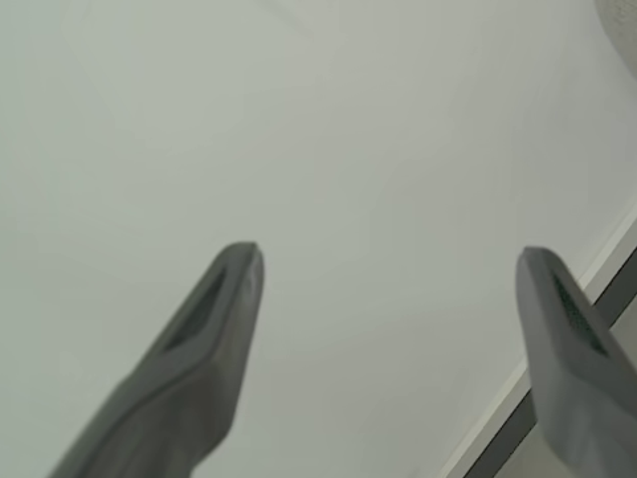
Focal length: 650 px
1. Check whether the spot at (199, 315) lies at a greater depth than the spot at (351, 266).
No.
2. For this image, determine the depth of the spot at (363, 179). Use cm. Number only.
60.8
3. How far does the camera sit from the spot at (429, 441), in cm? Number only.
78.4
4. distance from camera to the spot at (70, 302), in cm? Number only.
66.6
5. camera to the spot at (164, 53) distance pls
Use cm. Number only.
54.8
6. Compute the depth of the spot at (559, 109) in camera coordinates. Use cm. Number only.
57.8
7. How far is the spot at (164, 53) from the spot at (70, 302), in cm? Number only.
27.3
